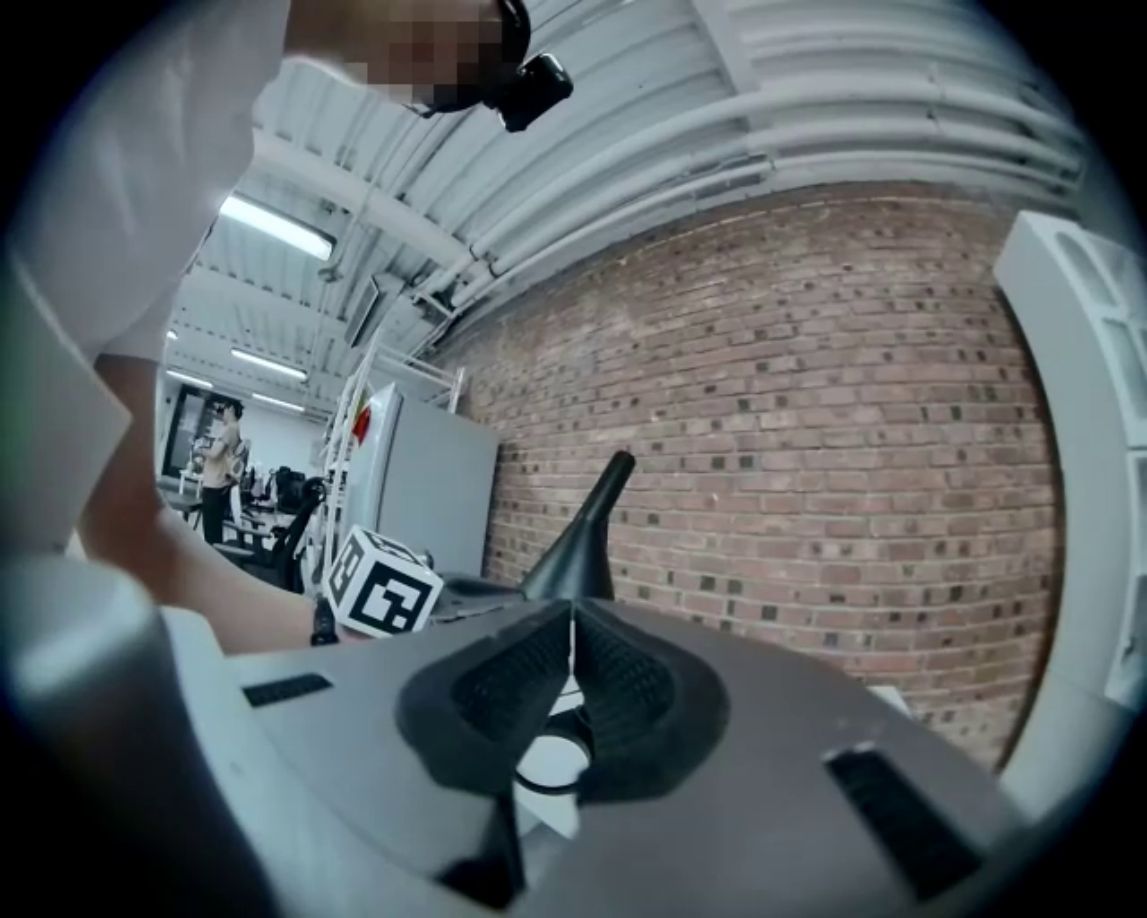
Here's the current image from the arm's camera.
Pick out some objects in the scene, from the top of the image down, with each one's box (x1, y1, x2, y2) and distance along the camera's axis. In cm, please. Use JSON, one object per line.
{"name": "gray refrigerator", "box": [341, 384, 498, 576], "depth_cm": 94.9}
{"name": "black funnel", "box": [520, 452, 636, 601], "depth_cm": 34.4}
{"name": "white fiducial marker cube", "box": [324, 527, 443, 638], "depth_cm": 16.2}

